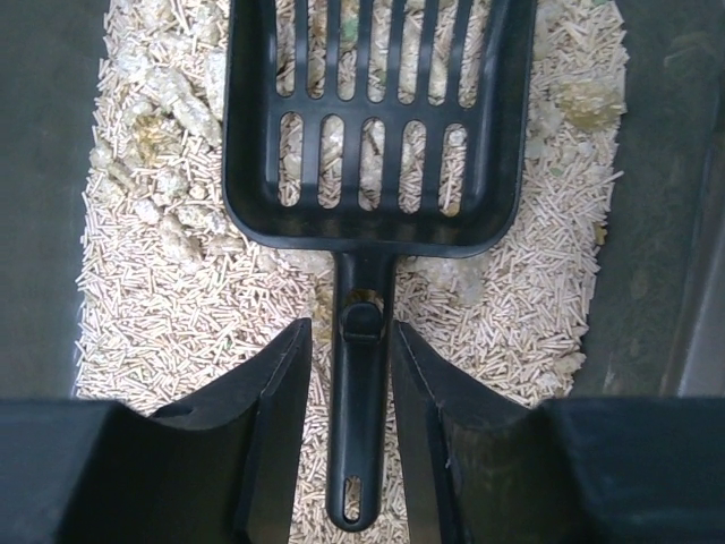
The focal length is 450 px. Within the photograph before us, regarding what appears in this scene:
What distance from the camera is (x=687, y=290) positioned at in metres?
0.108

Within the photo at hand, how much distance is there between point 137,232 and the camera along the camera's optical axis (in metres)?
0.196

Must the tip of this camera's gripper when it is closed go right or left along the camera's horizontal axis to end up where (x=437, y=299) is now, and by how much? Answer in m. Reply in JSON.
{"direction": "right", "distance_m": 0.035}

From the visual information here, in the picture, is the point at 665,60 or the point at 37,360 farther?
the point at 37,360

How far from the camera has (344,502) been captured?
168mm

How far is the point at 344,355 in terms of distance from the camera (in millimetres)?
157

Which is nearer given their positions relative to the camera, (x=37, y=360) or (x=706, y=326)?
(x=706, y=326)

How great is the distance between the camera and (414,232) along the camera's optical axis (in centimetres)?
16.3

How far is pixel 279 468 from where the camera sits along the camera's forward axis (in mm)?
82

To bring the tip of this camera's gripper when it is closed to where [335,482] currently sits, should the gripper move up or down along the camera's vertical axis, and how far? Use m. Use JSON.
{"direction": "down", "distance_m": 0.059}

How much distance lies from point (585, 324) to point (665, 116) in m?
0.081

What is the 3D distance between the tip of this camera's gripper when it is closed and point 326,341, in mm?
40

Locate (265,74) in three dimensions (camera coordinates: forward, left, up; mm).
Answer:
(168, 34, 77)

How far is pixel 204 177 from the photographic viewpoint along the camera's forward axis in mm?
186

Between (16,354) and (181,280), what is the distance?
0.071 meters

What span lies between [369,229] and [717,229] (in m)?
0.099

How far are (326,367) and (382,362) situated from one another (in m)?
0.037

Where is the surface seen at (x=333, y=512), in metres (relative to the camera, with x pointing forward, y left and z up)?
(0.169, 0.009, -0.090)

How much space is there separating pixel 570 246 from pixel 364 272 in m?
0.087

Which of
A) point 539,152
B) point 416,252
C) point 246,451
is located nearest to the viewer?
point 246,451

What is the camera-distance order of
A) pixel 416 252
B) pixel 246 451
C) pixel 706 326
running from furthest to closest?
pixel 416 252 > pixel 706 326 > pixel 246 451

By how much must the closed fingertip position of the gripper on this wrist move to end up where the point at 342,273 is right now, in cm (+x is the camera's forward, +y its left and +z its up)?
(0.9, 0.3, 1.9)

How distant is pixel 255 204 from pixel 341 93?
0.056 metres

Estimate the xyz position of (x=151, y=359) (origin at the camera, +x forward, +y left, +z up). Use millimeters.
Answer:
(200, 93, -37)

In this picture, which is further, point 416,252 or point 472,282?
point 472,282

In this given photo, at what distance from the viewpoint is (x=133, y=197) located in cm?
19.5

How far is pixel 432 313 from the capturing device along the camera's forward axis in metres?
0.182
